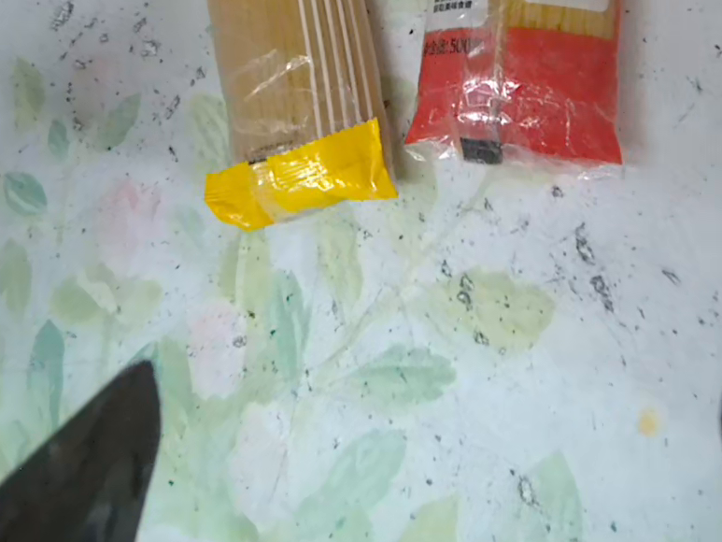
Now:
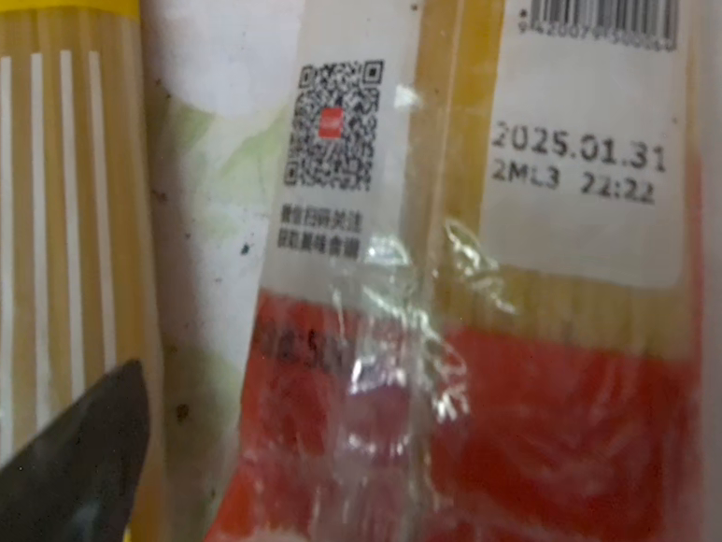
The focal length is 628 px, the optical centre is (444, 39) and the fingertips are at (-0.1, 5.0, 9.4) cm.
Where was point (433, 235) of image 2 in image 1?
out of view
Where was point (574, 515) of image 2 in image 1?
[564, 94]
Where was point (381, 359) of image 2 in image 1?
[481, 47]
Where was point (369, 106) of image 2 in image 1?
out of view
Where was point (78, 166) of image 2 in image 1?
out of view
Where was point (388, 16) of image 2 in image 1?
out of view
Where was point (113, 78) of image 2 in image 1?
out of view
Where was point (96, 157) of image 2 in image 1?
out of view
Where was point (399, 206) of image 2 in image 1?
out of view
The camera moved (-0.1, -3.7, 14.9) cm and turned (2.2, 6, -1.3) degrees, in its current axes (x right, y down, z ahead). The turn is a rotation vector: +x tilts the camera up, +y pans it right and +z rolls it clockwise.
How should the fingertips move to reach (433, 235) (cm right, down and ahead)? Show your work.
Same point in image 1: out of view, so can't triangulate
Depth ≈ 10.6 cm
Right of the camera ≈ -0.2 cm
Down from the camera ≈ 3.1 cm
From the fingertips = (right, down, depth) - fingertips = (-0.2, 3.1, 10.6) - (-0.1, 5.0, 9.4) = (-0.1, -1.9, 1.2) cm
Between the fingers? no
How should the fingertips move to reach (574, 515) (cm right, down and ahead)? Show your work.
Same point in image 1: (564, 94)
Lens distortion: small
Without the rotation = (564, 94) rotated by (-2.2, -6, 1.3) degrees = (496, 119)
Disparity in y = 119 - 515 = -396 px
Pixels from centre = 119 - 39 = 80 px
Depth = (focal length × move down - pixels from centre × move ahead) / disparity = (628 × (-3.7) - 80 × 14.9) / (-396) = (-2323.6 - 1192) / (-396) = -3515.6 / (-396) = 8.9 cm
Right of the camera ≈ 1.9 cm
Down from the camera ≈ 6.3 cm
From the fingertips = (right, down, depth) - fingertips = (1.9, 6.3, 8.9) - (-0.1, 5.0, 9.4) = (2.0, 1.3, -0.5) cm
Between the fingers? yes
